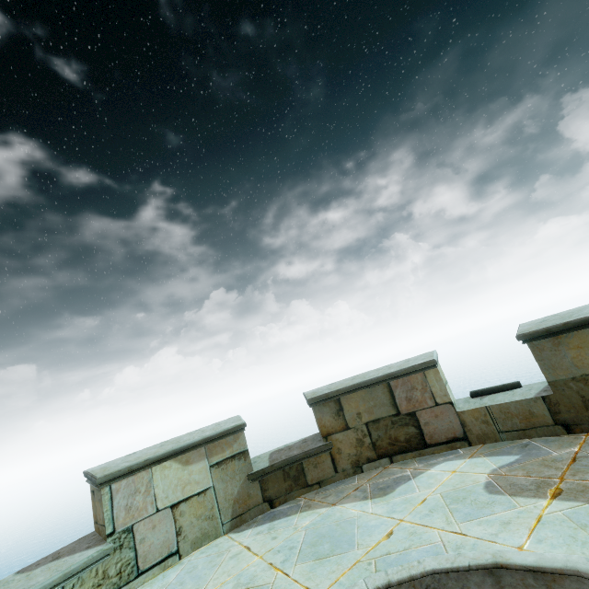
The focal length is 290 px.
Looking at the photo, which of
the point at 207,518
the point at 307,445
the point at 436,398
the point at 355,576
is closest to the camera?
the point at 355,576

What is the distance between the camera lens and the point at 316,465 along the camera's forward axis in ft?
16.9

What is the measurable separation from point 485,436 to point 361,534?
2.64 metres

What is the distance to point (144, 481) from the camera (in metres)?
4.22

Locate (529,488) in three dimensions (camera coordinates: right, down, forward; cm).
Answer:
(251, 207, 315)

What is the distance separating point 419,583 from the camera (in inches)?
94.6

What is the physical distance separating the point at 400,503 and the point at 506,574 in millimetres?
1571

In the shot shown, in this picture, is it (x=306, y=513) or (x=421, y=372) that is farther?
(x=421, y=372)

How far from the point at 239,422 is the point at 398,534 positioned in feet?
9.46

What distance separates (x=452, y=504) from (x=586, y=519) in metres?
1.18

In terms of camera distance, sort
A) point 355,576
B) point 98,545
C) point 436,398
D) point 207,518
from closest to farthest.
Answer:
point 355,576 → point 98,545 → point 207,518 → point 436,398

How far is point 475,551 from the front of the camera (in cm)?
244

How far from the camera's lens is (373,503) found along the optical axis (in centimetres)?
392

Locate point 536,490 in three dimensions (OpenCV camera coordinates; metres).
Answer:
(2.52, 2.05, 3.07)

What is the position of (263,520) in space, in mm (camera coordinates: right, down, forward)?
(-473, 3467, 4520)

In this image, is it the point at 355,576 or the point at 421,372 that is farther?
the point at 421,372

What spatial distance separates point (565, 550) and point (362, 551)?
172cm

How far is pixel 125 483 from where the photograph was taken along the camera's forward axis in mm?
4094

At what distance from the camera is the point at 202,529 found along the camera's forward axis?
4387 mm

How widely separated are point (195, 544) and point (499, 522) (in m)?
3.98

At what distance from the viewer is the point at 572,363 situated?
3951mm

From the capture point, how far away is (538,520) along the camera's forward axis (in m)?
2.64

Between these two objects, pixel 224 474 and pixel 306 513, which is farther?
pixel 224 474
